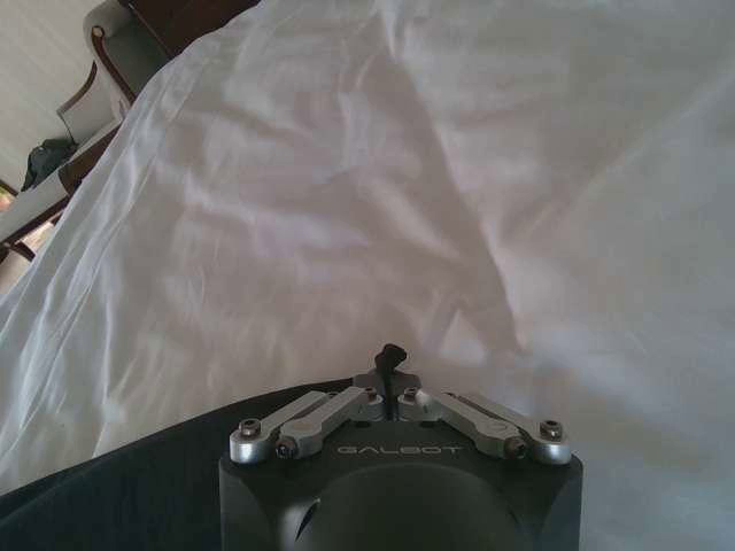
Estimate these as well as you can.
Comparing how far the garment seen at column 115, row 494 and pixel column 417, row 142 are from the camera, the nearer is the garment seen at column 115, row 494.
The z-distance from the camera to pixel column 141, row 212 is 548 millimeters.
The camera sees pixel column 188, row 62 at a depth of 1091 millimeters.
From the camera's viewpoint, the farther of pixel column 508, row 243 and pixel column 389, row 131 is pixel column 389, row 131.
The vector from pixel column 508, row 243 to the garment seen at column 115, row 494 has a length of 248 millimeters.
